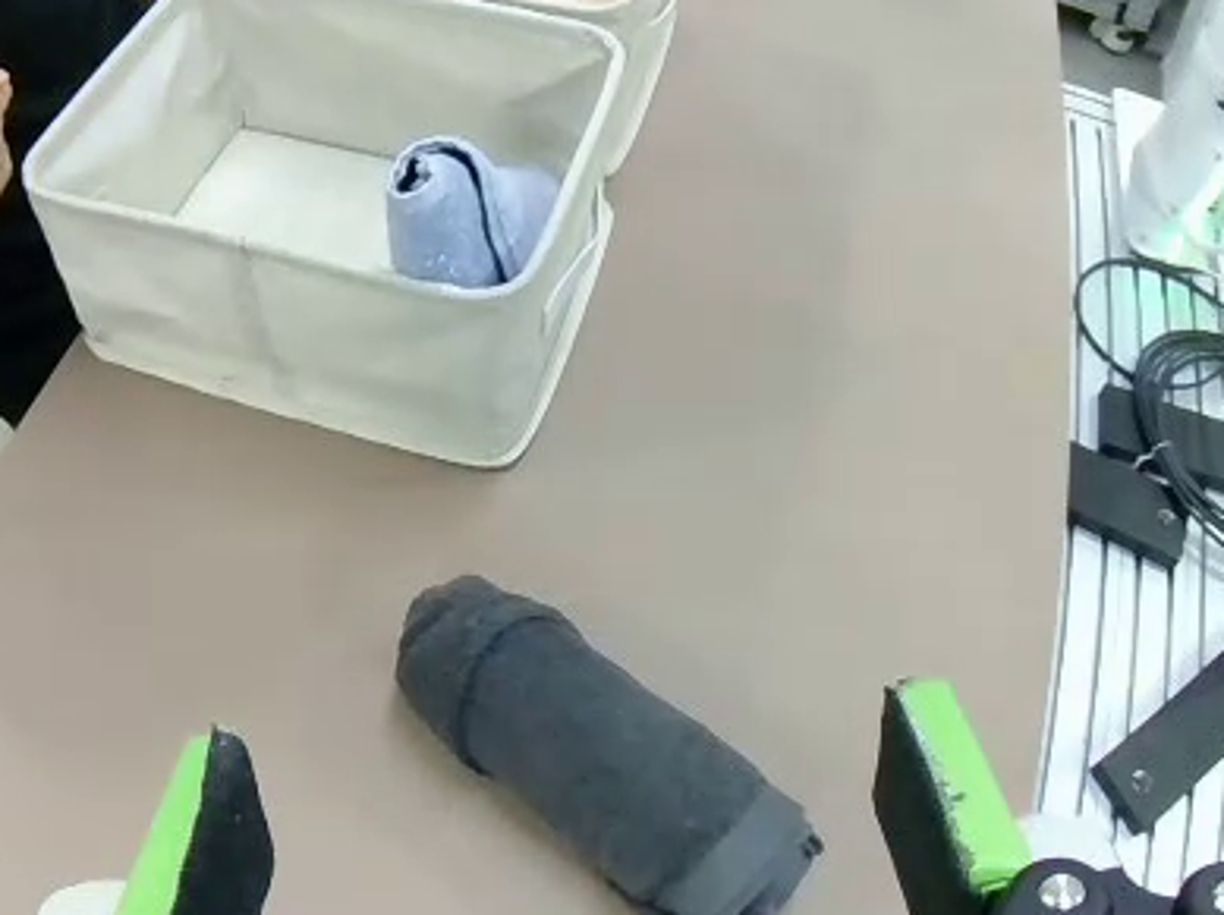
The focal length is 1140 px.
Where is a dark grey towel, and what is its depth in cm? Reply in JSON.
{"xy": [674, 815], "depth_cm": 43.9}
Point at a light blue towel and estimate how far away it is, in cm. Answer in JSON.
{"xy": [464, 212], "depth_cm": 54.5}
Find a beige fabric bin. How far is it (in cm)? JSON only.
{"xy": [206, 187], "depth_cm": 73.8}
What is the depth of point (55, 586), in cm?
58.1
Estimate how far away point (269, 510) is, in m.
0.605
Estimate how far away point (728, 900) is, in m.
0.420
